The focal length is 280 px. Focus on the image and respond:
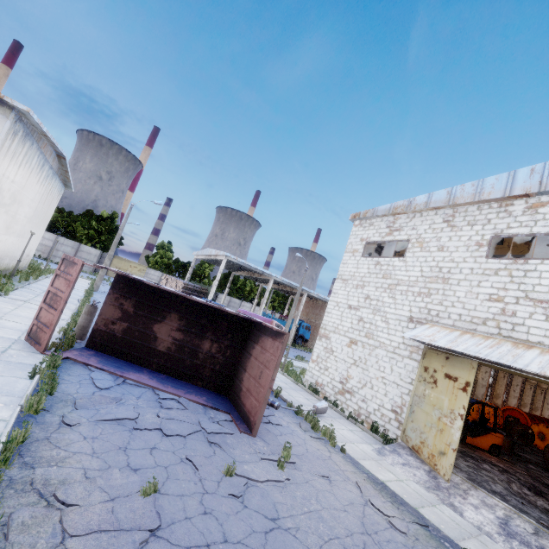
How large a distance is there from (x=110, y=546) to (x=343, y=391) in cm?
1243

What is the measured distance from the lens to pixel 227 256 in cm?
3244

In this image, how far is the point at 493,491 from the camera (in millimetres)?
9154

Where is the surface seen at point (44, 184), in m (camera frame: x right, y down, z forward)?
(-16.04, -6.26, 19.26)

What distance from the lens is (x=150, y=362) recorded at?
10.1 metres

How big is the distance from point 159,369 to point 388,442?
30.9ft

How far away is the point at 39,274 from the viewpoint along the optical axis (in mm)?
22324

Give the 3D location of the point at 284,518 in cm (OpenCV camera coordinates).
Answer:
(19, 462, 521)

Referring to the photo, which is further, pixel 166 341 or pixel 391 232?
pixel 391 232

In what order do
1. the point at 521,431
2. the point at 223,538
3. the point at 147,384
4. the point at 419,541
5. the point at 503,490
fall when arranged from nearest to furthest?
the point at 223,538
the point at 419,541
the point at 147,384
the point at 503,490
the point at 521,431

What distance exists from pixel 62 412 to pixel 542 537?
12520 millimetres

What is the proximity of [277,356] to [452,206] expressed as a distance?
11.1 m

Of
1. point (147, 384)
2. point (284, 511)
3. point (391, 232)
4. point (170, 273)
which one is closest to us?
point (284, 511)

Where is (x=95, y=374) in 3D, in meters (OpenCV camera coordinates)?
(-5.43, 3.03, 8.36)

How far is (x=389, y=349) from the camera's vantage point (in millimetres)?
13105

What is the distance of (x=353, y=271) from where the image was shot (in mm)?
16751

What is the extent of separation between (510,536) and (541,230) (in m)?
9.59

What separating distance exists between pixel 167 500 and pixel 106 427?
2.37m

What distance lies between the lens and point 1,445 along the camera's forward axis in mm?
4409

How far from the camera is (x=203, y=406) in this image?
891cm

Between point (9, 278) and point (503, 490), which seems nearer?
point (503, 490)

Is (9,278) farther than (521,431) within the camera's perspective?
No

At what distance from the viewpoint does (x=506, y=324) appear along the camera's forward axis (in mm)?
9890
